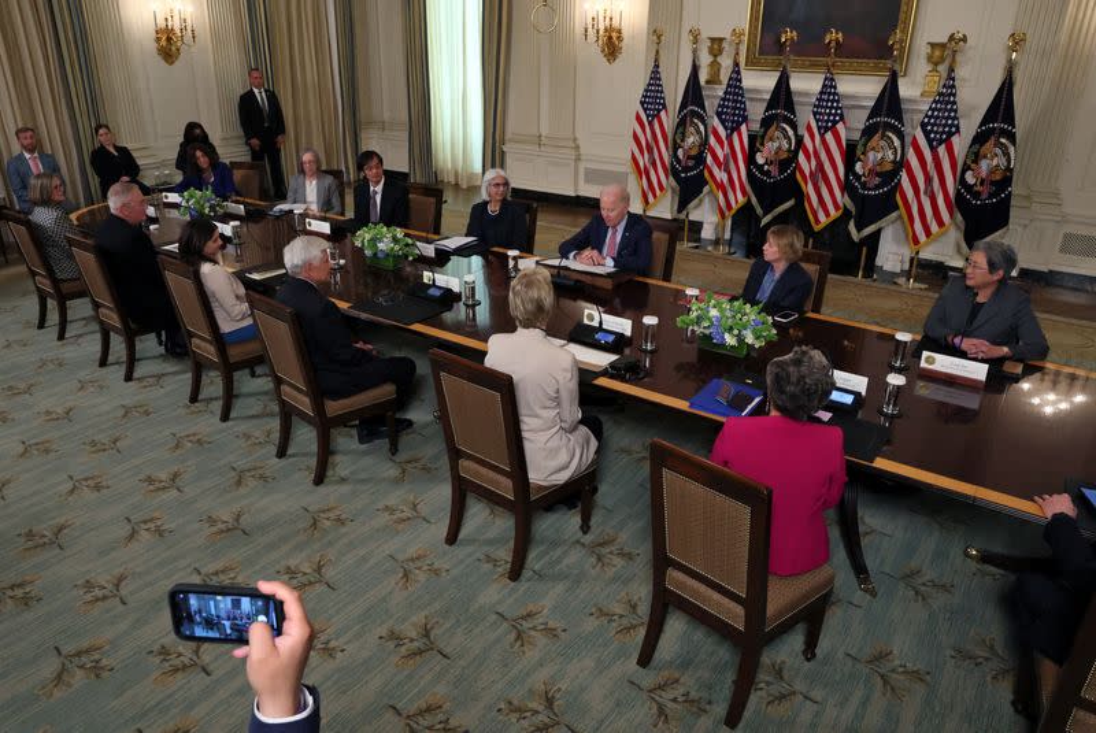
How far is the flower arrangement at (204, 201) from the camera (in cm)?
580.9
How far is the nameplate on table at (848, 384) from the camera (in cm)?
298.4
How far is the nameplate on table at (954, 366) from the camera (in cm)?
314.8
